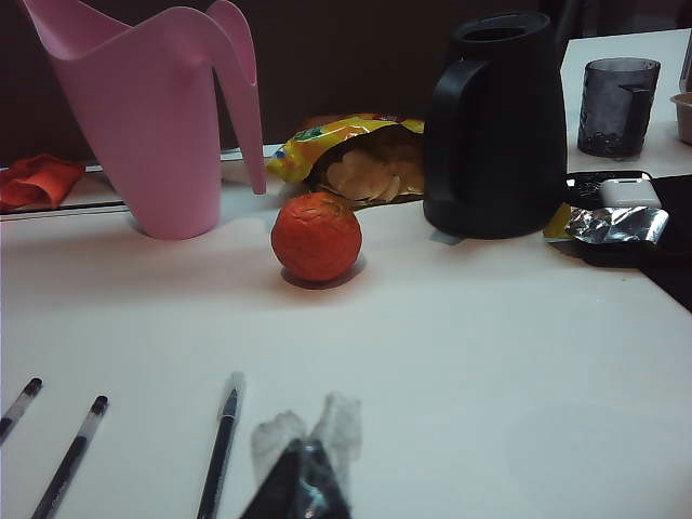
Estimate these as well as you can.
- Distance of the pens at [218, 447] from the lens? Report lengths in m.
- Around 0.274 m.
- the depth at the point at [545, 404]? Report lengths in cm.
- Approximately 28.2 cm.
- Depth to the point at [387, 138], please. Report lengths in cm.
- It's roughly 55.1 cm from the lens.
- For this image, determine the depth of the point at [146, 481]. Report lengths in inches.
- It's roughly 10.4 in from the lens.
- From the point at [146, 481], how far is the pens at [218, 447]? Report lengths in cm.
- I get 4.0 cm.
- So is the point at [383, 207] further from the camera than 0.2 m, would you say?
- Yep
